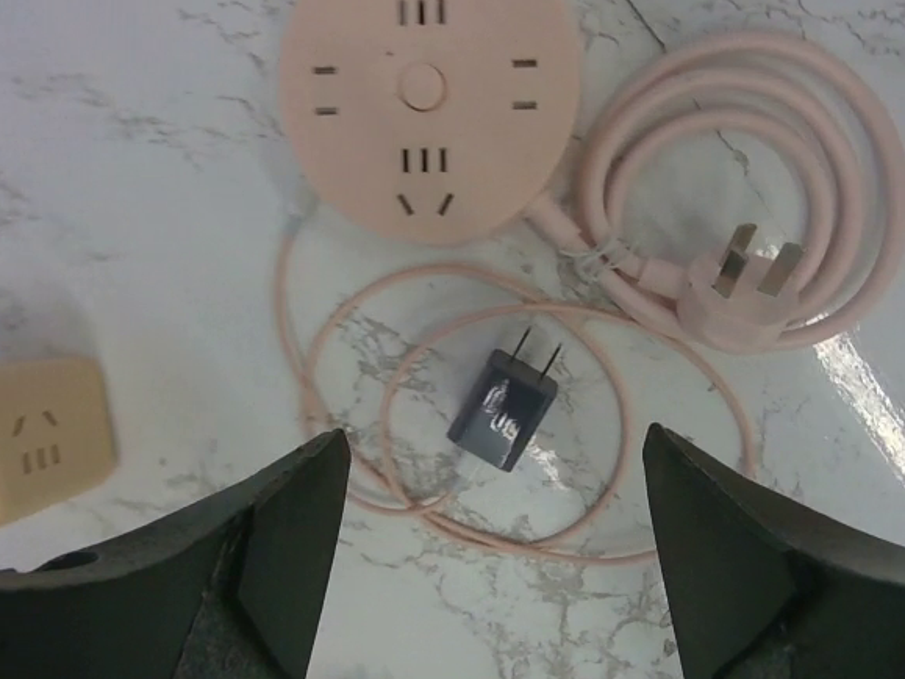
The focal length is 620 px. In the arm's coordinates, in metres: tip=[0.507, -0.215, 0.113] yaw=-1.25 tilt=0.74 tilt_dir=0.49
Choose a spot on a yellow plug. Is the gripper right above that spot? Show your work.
Yellow plug: at (52, 440)
Going straight down, the gripper lands at: (525, 390)
Offset right in the image: about -0.184 m
Offset up in the image: about -0.023 m
Image right, in the arm's axes = (cos(yaw), sin(yaw)) = (cos(-1.25), sin(-1.25)) = (0.315, -0.949)
Image up, in the arm's axes = (-sin(yaw), cos(yaw)) = (0.949, 0.315)
Move = offset right * image right + offset up * image up = -0.184 * (0.315, -0.949) + (-0.023) * (0.949, 0.315) = (-0.080, 0.167) m
Goal = tip + move = (0.507, -0.215) + (-0.080, 0.167) = (0.427, -0.048) m
Distance to move = sqrt((-0.080)^2 + 0.167^2) = 0.185 m
Lined up (within 0.02 m)? 0.185 >= 0.02, so no
